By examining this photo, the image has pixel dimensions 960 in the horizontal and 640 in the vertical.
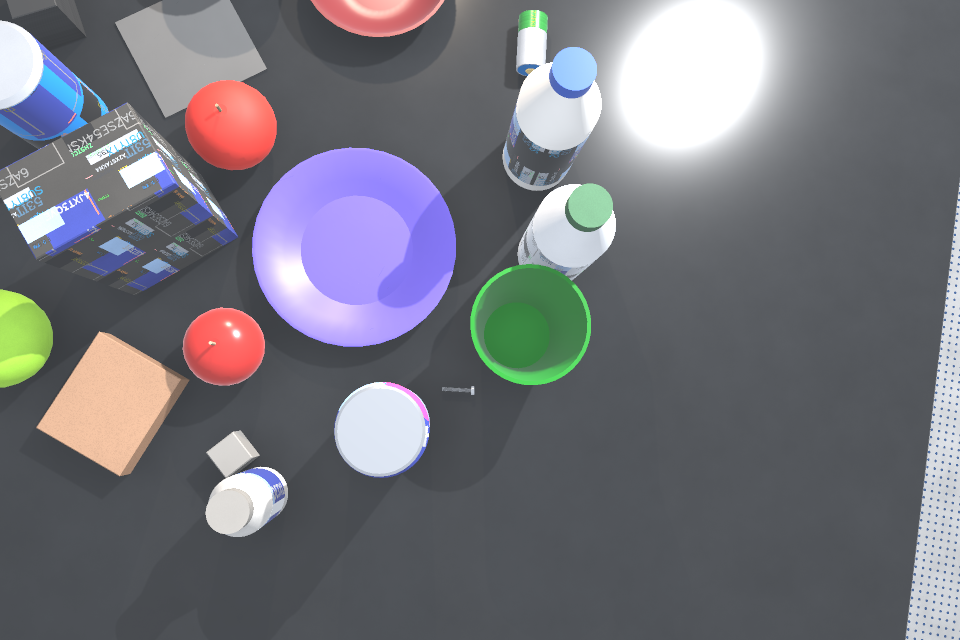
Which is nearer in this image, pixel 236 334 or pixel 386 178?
pixel 236 334

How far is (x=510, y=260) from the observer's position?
65.7cm

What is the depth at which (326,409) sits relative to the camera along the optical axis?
633 millimetres

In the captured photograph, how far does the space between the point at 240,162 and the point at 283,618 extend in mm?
375

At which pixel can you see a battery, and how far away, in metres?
(531, 41), 0.653 metres

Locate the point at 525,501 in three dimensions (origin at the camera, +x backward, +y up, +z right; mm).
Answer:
(-636, -154, 39)

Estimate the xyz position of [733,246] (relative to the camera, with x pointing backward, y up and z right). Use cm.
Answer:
(-67.2, 6.6, 22.8)

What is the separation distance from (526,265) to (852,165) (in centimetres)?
34.9

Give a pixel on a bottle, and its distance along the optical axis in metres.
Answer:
(569,229), 0.515 metres

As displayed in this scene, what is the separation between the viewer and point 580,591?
0.630 meters

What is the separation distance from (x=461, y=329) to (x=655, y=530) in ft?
0.786

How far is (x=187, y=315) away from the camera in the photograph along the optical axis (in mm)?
634

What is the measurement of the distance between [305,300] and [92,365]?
0.576 ft

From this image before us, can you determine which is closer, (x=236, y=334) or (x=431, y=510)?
(x=236, y=334)

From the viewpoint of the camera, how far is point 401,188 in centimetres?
64.6

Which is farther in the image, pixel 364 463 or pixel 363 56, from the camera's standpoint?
pixel 363 56

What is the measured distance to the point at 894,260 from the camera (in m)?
0.680

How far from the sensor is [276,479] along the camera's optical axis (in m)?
0.601

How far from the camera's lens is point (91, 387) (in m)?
0.600
